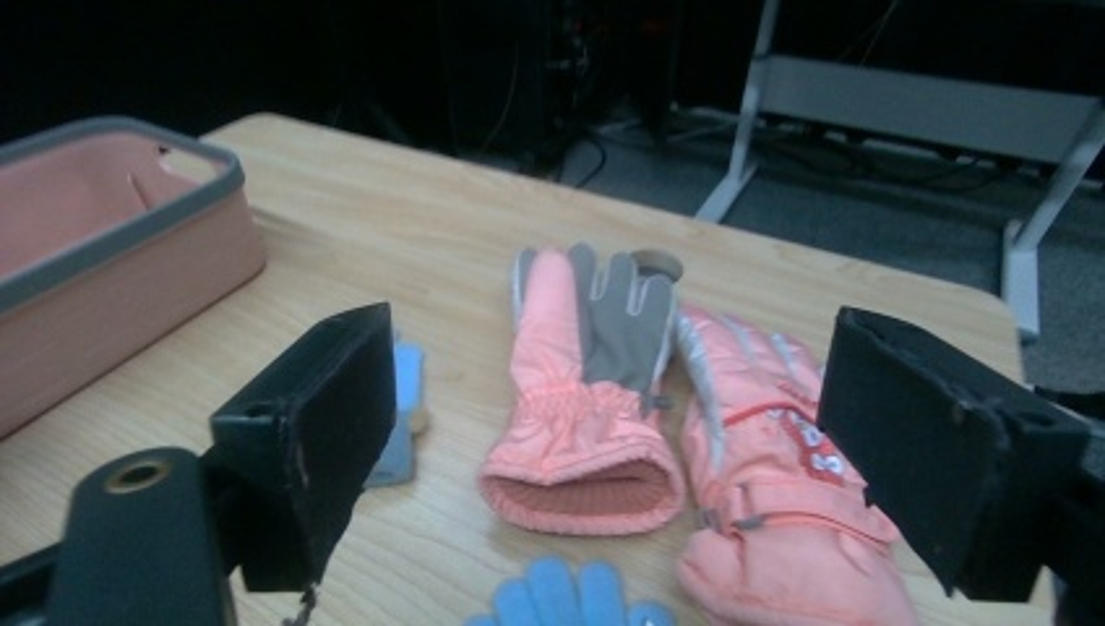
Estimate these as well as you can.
Compute the norm of the vector from the blue glove seen at 538,601 to the pink glove cuff seen at 582,476.
A. 58 mm B. 173 mm C. 100 mm
A. 58 mm

Check whether the width of the pink glove cuff seen at 582,476 is under 40 mm.
A. No B. Yes
A. No

